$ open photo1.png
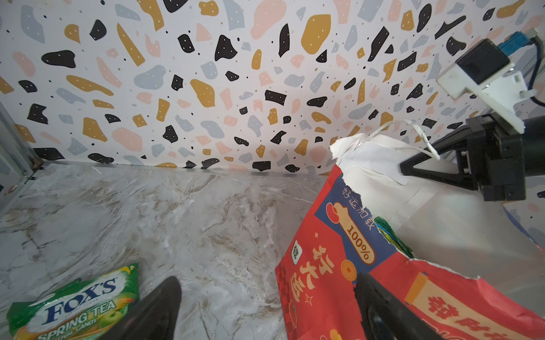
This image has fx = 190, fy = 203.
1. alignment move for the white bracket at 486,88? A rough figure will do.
right: 22 centimetres, up: 8 centimetres
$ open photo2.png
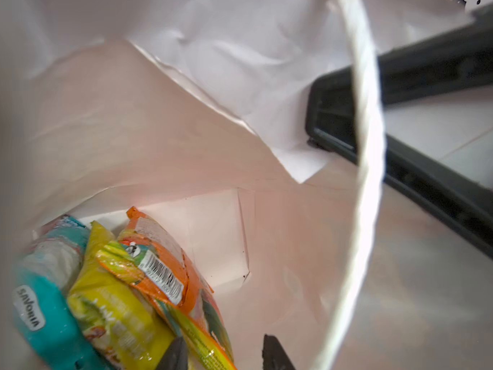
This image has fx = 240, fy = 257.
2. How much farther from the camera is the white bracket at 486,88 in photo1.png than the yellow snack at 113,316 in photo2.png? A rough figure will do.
5 centimetres
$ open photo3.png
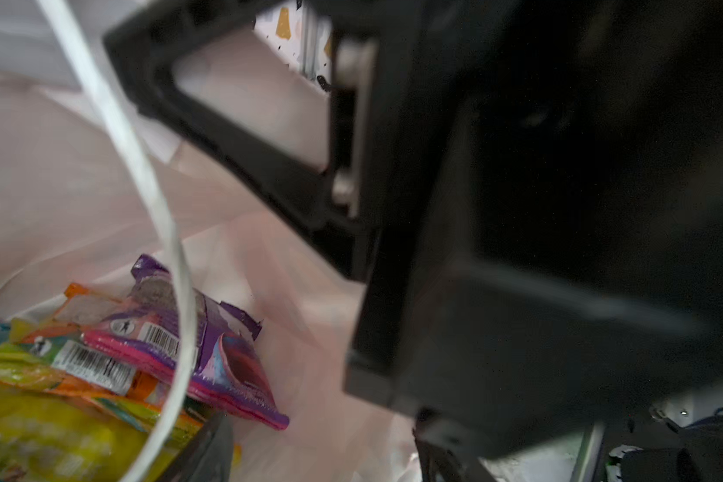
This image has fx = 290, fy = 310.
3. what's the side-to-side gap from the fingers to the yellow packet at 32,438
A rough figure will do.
left: 13 centimetres
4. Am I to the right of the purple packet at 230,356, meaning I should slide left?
yes
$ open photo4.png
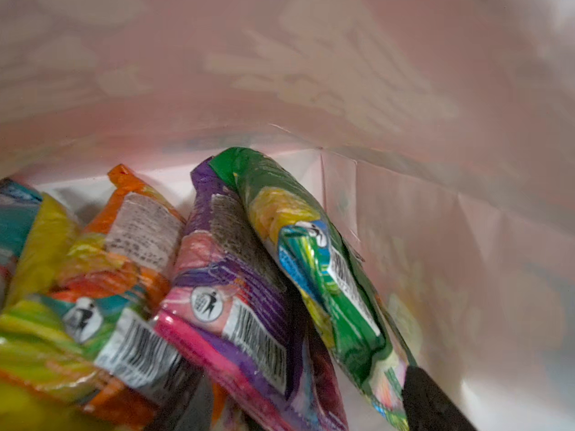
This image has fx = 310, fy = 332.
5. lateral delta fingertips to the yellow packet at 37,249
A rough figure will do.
left: 11 centimetres
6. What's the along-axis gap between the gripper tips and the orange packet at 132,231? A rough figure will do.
about 5 centimetres
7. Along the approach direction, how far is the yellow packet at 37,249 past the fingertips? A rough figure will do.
about 5 centimetres
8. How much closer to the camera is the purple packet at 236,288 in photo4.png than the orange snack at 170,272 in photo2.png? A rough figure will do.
6 centimetres
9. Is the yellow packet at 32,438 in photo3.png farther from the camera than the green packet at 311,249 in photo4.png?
yes
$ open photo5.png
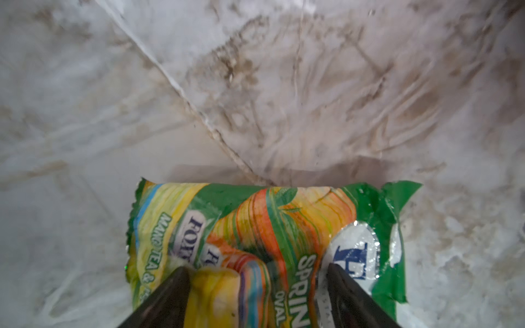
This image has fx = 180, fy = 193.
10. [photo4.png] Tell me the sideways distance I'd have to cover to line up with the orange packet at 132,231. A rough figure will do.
left: 7 centimetres
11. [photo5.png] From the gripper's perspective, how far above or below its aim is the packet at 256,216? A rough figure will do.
up: 3 centimetres
